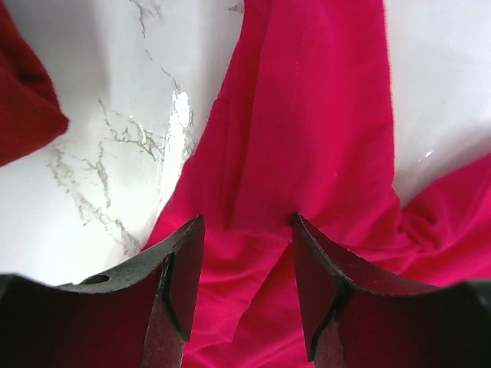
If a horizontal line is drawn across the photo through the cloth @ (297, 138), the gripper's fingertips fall below it.
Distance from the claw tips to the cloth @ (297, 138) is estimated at 4.8 centimetres.
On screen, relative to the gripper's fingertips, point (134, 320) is lower.
